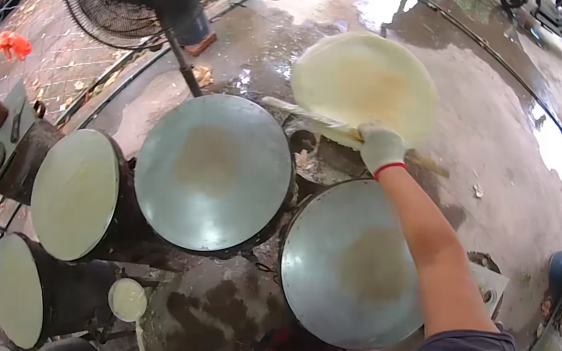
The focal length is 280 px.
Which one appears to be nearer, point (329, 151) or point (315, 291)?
point (315, 291)

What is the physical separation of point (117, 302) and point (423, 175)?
1538mm

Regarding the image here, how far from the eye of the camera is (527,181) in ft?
4.81

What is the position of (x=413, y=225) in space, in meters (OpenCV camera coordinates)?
(0.189, 0.071, 0.367)

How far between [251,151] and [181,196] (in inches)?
7.77

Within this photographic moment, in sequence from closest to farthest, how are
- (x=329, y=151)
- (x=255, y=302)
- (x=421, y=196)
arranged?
(x=421, y=196)
(x=329, y=151)
(x=255, y=302)

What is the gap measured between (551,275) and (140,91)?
3354mm

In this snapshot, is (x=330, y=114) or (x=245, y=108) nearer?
(x=330, y=114)

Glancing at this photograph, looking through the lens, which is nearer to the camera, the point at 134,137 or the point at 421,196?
the point at 421,196

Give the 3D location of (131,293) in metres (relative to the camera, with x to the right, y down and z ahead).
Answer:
(-0.327, 0.254, 0.512)

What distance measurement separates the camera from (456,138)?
1580 millimetres

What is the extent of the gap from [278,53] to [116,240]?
1613 mm

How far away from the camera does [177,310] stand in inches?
50.97

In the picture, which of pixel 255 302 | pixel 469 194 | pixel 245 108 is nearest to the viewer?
pixel 245 108

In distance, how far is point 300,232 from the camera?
1.989ft

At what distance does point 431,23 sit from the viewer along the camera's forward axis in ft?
6.46

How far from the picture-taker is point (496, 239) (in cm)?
137.3

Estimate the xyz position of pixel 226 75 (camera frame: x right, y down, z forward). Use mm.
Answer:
(-365, -661, 1769)

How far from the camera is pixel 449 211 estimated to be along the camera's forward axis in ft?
4.54

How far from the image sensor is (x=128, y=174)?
0.71 m

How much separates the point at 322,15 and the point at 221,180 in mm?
1919

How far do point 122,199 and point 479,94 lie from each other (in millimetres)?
2259

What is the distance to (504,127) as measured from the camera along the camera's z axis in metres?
1.61
